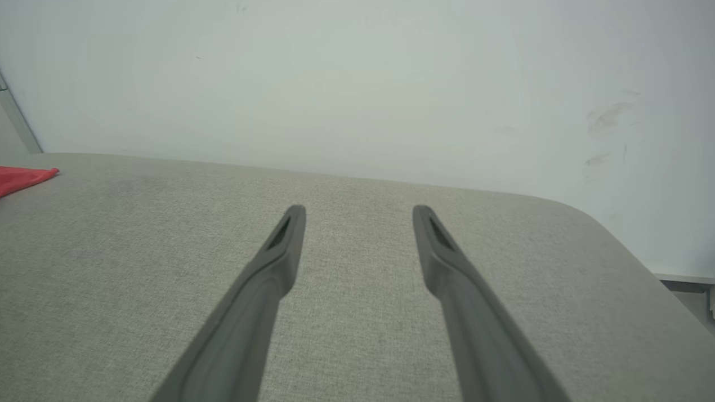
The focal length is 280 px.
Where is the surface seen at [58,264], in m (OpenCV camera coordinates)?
(-0.297, 0.063, 0.258)

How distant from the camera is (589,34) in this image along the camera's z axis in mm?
459

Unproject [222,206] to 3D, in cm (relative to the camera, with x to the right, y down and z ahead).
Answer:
(-17.7, 0.7, 35.7)

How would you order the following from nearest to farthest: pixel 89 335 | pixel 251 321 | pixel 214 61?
pixel 251 321 < pixel 89 335 < pixel 214 61

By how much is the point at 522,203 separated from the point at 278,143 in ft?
1.627

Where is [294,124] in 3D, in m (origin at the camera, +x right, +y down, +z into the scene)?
(-0.137, -0.165, 0.592)

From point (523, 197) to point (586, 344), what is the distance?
277 mm

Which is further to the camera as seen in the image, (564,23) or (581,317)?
(564,23)

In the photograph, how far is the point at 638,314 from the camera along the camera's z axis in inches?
10.38

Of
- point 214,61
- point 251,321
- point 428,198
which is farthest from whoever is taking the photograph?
point 214,61

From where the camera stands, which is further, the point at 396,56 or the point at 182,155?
the point at 182,155

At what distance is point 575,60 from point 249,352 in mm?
659

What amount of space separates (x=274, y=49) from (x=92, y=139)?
0.557m

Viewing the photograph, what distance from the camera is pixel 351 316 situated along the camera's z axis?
23.6 cm

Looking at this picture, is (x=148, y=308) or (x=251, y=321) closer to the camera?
(x=251, y=321)

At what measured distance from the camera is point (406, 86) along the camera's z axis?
0.533 metres

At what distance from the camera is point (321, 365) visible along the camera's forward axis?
203 millimetres

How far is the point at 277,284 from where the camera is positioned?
81 mm

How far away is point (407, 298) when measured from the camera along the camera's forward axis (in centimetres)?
25.5

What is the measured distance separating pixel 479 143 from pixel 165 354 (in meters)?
0.597

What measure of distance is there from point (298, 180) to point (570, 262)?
38.1cm

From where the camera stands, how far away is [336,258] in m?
0.291

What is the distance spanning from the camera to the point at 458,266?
77mm
